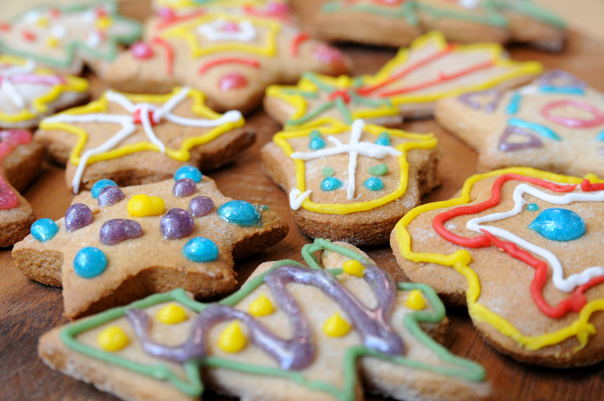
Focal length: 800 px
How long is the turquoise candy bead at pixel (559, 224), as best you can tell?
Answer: close to 0.5 inches
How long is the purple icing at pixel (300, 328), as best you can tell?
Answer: close to 2.3 inches
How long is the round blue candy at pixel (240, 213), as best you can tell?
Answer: close to 0.5 inches
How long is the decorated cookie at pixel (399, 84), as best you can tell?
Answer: close to 4.0 inches
